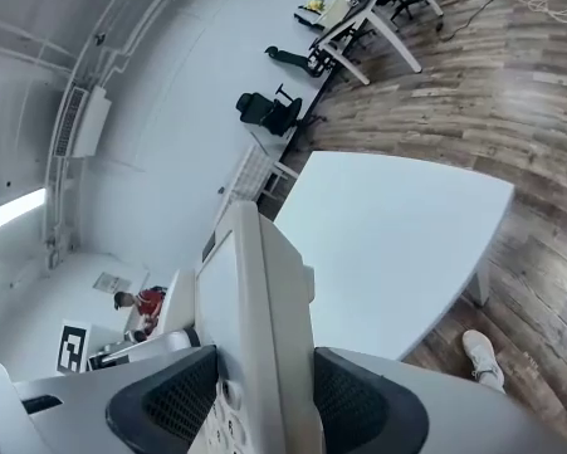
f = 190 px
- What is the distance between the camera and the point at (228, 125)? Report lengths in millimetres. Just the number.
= 2725
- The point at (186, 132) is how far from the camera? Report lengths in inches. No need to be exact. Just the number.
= 101
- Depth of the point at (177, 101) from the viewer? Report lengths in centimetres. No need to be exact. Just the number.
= 237
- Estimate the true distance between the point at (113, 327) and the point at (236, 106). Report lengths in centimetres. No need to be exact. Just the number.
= 357
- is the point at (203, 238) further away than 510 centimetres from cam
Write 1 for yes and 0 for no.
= 0
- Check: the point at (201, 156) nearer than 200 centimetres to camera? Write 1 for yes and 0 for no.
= 0
